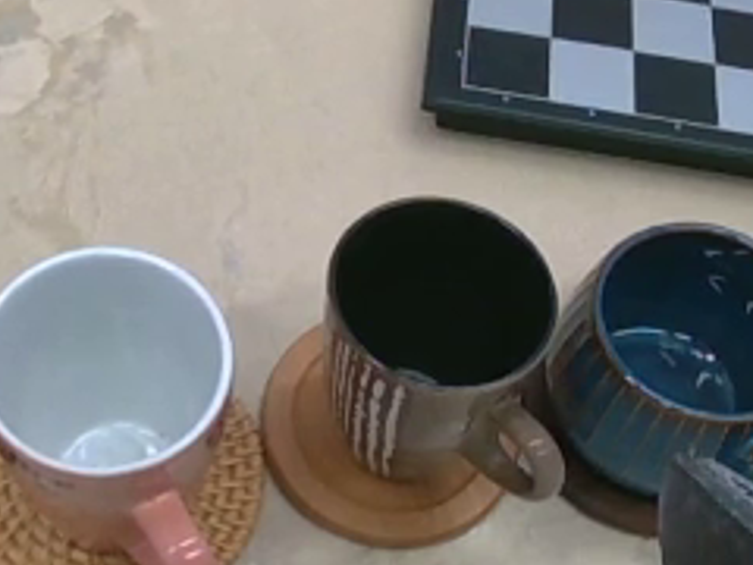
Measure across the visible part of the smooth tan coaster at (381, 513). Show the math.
Real size ≈ 7.9 cm
Edges: (269, 384), (443, 539)
Apparent size = sqrt((443 - 269)^2 + (539 - 384)^2) = 233 px
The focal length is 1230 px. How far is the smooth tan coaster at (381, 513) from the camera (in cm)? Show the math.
Depth = focal length * real size / apparent size = 1230 * 7.9 / 233 = 41.7 cm
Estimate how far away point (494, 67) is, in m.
0.503
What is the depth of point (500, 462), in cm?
35.5
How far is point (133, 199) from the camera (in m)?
0.470
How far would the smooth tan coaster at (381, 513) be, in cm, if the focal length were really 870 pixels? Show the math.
Depth = focal length * real size / apparent size = 870 * 7.9 / 233 = 29.5 cm
